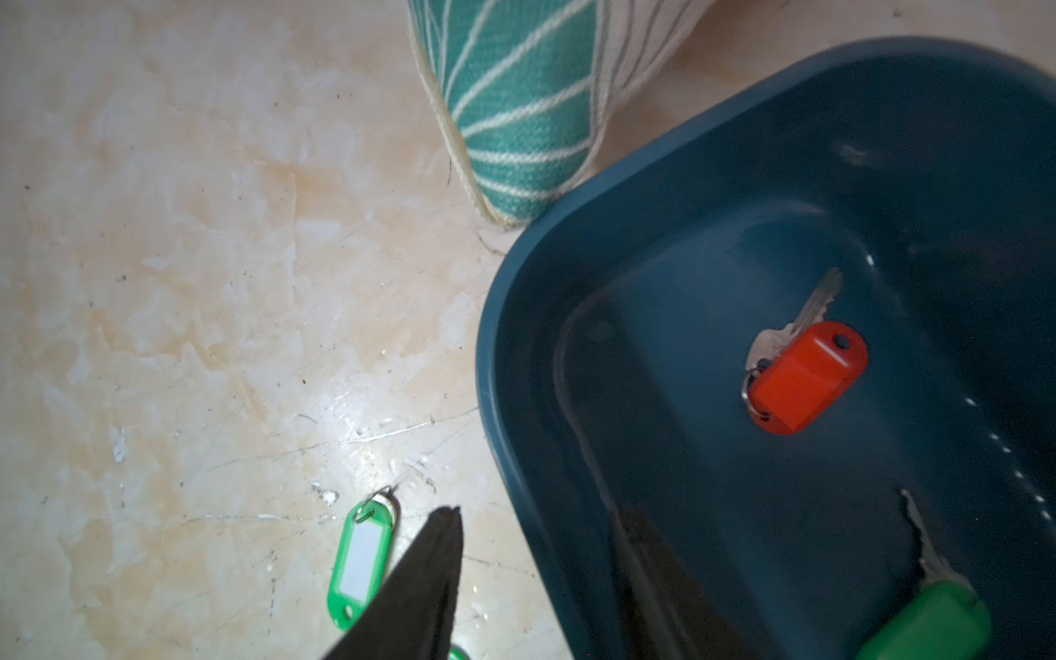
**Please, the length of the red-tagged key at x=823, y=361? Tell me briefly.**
I'd guess 5 cm.

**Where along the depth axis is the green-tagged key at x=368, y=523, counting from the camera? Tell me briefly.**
It's about 16 cm away.

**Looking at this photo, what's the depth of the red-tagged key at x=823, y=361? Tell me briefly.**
About 14 cm.

